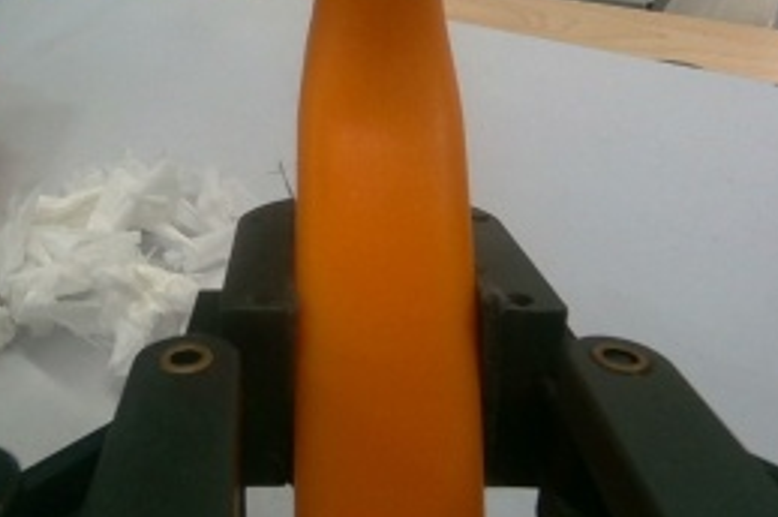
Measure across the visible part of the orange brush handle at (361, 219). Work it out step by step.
True span ≈ 2.2 cm
Edge pixels: (298, 219), (467, 219)
Apparent span = 467 − 298 = 169 px
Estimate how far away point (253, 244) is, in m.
0.093
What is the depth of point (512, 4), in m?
0.477
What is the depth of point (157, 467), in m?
0.055
